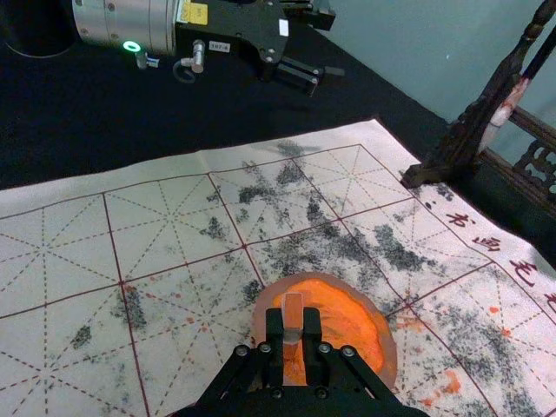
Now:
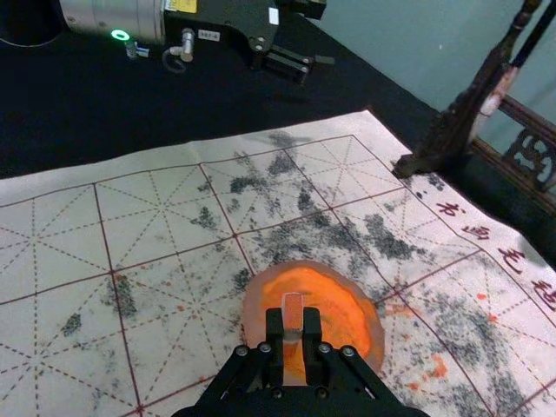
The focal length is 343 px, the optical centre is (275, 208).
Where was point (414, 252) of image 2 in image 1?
[425, 263]
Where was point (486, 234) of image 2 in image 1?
[497, 246]
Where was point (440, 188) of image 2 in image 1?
[450, 199]
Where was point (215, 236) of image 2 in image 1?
[225, 247]
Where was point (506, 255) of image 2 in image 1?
[517, 267]
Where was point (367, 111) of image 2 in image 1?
[374, 121]
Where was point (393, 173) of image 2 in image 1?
[401, 183]
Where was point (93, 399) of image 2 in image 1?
[103, 413]
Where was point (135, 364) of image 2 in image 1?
[145, 378]
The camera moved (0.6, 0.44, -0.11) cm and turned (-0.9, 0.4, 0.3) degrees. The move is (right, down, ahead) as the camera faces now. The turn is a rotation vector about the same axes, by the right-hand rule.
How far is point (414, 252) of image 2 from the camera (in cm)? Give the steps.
Match in image 1: (425, 263)
Lens distortion: small
With the camera's turn undone = (425, 263) rotated by (0.9, -0.4, -0.3) degrees = (422, 257)
Parallax in x = 422 - 414 = 8 px, too small to triangulate
Depth by eye ~ 30.2 cm
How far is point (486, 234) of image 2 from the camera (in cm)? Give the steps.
Match in image 1: (497, 246)
Lens distortion: small
With the camera's turn undone = (497, 246) rotated by (0.9, -0.4, -0.3) degrees = (493, 239)
Parallax in x = 493 - 486 = 7 px, too small to triangulate
Depth by eye ~ 32.0 cm
